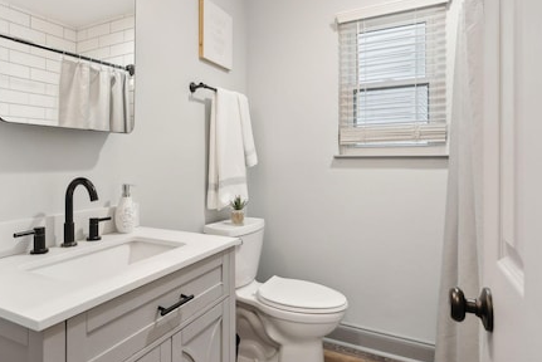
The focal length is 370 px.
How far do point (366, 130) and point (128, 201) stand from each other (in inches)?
57.4

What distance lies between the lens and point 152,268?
980mm

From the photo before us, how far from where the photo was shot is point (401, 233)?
2221 millimetres

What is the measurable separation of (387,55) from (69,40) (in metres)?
1.73

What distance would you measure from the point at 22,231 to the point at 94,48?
70 cm

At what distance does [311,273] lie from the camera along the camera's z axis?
244 cm

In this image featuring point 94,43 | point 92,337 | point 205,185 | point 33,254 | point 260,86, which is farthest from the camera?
point 260,86

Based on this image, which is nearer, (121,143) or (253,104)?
(121,143)

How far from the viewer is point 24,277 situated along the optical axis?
871 mm

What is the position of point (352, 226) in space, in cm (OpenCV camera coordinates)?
(48, 27, 232)

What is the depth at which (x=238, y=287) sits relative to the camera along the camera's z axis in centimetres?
206

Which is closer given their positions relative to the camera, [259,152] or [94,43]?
[94,43]

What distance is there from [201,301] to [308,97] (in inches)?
61.9

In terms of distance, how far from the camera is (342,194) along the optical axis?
2.33m

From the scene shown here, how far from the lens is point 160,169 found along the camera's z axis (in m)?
1.72

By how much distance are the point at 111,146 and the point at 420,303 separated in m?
1.86

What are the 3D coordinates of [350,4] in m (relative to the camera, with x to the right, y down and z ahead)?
(0.47, -1.08, 2.25)

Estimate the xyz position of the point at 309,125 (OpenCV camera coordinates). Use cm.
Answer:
(24, -36, 238)

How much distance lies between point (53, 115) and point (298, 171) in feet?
5.20

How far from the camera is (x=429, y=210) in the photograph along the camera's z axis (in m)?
2.17

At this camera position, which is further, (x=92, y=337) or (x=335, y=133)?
(x=335, y=133)

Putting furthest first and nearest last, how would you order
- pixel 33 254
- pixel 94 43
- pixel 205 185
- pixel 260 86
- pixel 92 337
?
pixel 260 86, pixel 205 185, pixel 94 43, pixel 33 254, pixel 92 337

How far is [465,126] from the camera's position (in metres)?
1.77
